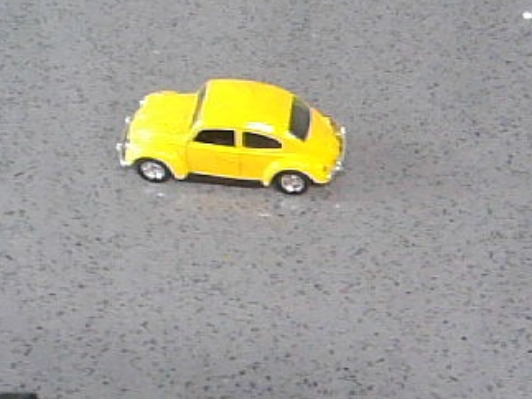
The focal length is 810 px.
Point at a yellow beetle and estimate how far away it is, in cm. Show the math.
Position in the image: (241, 127)
Edges: (127, 125), (342, 143)
Span in pixels = sqrt((342 - 127)^2 + (143 - 125)^2) = 216 px
Actual span: about 10.6 cm
Depth = focal length * actual span / span in pixels = 810 * 10.6 / 216 = 39.8 cm
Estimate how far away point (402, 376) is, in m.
0.342
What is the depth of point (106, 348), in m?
0.345
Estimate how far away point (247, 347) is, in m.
0.348
